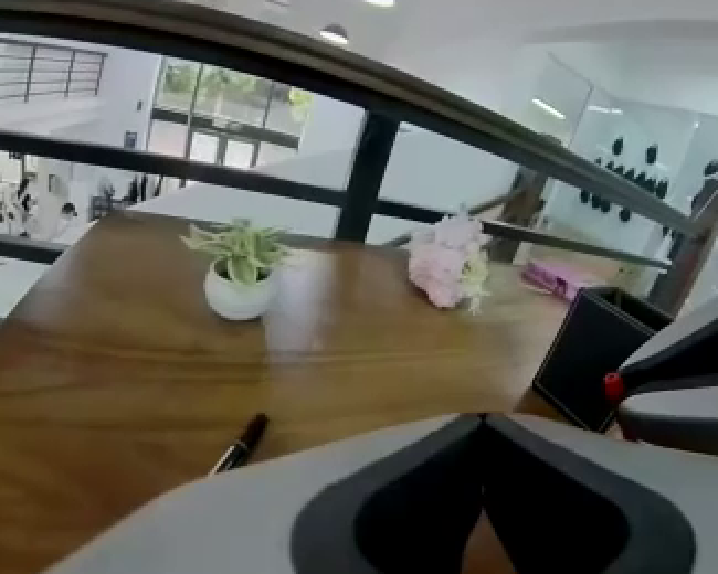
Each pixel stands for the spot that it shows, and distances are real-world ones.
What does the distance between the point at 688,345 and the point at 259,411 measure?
0.263 metres

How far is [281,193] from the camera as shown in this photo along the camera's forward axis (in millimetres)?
571

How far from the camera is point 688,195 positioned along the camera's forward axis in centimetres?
224.6

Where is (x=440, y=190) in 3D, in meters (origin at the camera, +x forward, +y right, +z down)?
(2.201, 0.542, -0.668)

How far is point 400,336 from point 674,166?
410.3 centimetres

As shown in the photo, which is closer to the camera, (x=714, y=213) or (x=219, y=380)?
(x=219, y=380)

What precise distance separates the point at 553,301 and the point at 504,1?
3627mm

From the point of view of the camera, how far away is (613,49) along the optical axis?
2.453 metres

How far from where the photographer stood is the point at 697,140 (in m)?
2.096

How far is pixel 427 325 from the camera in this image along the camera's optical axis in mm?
379

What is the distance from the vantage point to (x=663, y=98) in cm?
233.8

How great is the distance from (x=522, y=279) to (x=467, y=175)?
1888 millimetres

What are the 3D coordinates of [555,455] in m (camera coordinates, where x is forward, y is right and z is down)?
(0.067, 0.044, 0.043)

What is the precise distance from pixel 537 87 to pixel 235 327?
3.978 meters

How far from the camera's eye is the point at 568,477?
0.057 metres

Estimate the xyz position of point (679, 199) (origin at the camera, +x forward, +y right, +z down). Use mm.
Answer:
(2343, 3300, -890)

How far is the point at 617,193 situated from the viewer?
2.313 ft

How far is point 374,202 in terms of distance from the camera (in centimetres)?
60.3

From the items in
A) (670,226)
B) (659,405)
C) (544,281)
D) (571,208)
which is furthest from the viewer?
(571,208)

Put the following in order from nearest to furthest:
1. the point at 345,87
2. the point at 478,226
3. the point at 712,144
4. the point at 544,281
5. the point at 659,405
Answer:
the point at 659,405 → the point at 478,226 → the point at 345,87 → the point at 544,281 → the point at 712,144

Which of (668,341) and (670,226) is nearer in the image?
(668,341)

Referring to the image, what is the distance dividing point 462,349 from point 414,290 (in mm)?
126

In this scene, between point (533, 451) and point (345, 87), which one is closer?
point (533, 451)
